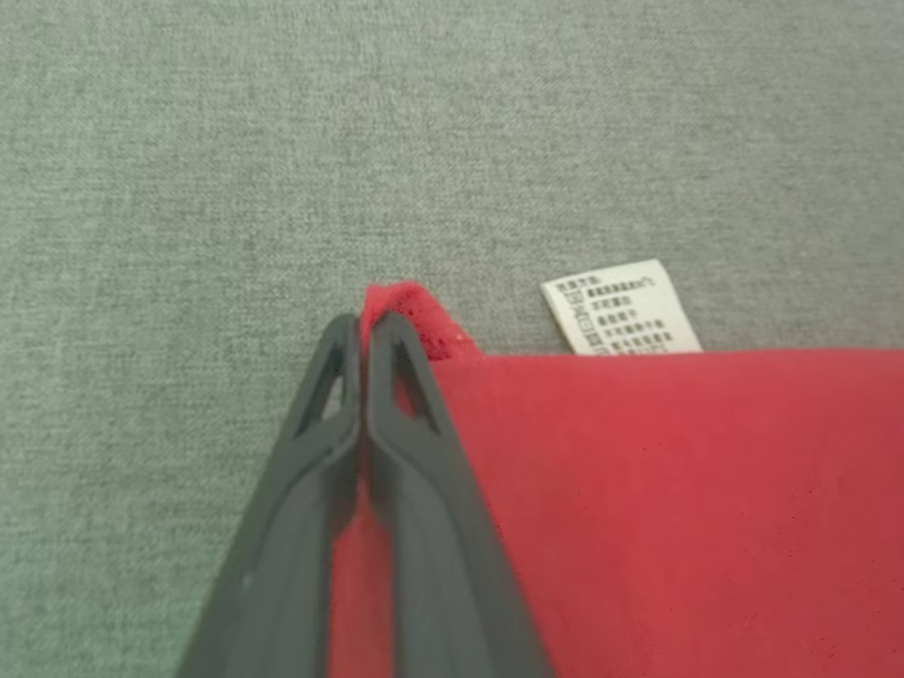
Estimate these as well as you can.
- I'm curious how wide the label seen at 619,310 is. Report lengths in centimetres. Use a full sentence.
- The width of the label seen at 619,310 is 1.7 cm.
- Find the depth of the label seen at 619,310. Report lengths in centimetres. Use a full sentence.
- In camera coordinates, the label seen at 619,310 has a depth of 12.4 cm.
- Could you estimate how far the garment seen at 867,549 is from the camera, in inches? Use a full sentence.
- The distance from the camera to the garment seen at 867,549 is 4.2 in.
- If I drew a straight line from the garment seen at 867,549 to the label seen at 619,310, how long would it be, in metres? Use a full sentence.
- The vector from the garment seen at 867,549 to the label seen at 619,310 has a length of 0.057 m.
